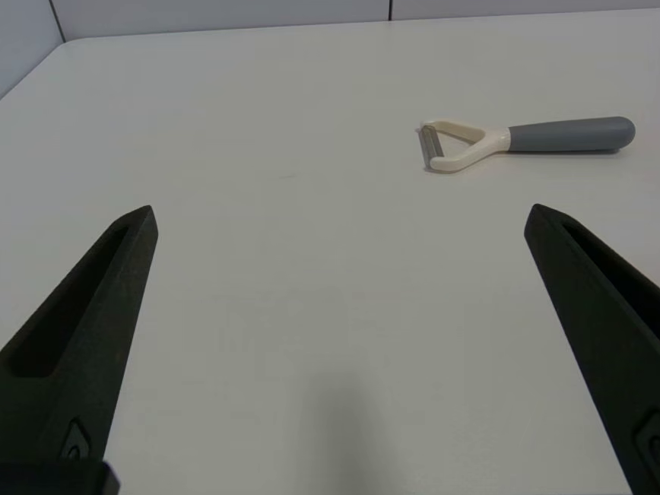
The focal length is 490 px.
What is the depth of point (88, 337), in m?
0.081
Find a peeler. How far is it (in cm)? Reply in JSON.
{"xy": [588, 134], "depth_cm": 33.4}
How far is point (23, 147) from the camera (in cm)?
39.8
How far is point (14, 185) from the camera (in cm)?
35.4
